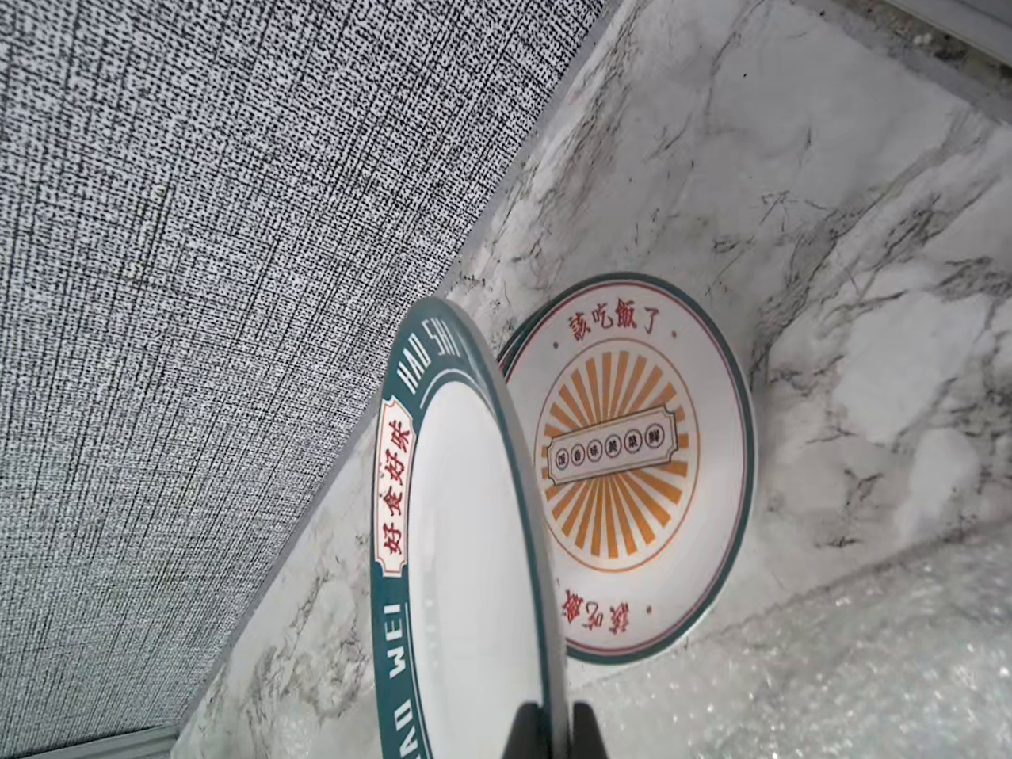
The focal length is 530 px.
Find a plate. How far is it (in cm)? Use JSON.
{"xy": [628, 389], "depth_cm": 27.2}
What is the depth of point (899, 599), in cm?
19.4
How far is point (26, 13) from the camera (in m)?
0.261
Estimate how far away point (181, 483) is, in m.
0.515
